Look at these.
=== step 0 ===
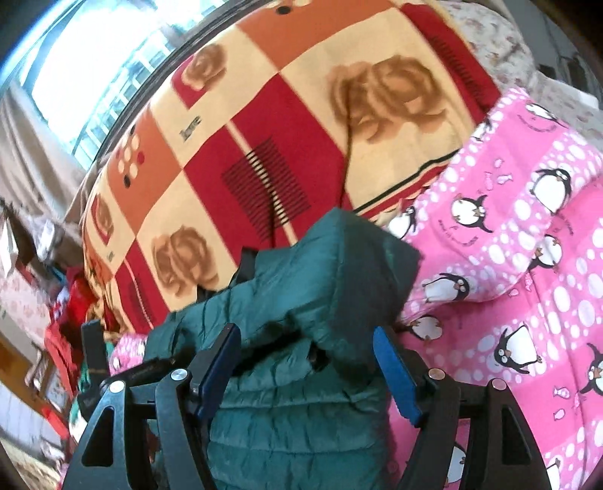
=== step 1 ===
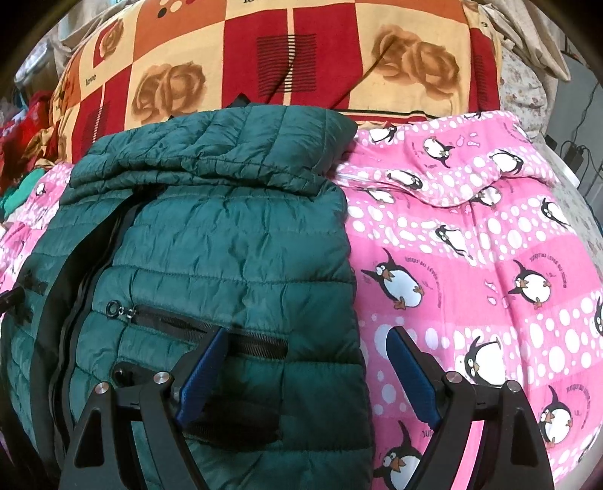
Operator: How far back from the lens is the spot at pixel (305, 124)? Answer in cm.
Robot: 23.8 centimetres
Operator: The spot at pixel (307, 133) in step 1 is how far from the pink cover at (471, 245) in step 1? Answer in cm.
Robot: 23.2 centimetres
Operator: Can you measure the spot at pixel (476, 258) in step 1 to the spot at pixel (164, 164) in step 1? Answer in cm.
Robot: 35.7 centimetres
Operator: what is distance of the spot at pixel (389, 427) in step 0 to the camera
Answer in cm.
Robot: 15.2 centimetres
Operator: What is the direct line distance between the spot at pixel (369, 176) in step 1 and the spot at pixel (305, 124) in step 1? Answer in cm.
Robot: 10.3 centimetres
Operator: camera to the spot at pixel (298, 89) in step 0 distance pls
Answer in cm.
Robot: 28.8 centimetres
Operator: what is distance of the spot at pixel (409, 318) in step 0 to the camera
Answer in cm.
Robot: 22.5 centimetres
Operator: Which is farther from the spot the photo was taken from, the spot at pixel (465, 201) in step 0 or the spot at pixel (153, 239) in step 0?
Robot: the spot at pixel (153, 239) in step 0
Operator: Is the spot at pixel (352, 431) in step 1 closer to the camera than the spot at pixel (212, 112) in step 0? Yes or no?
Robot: yes
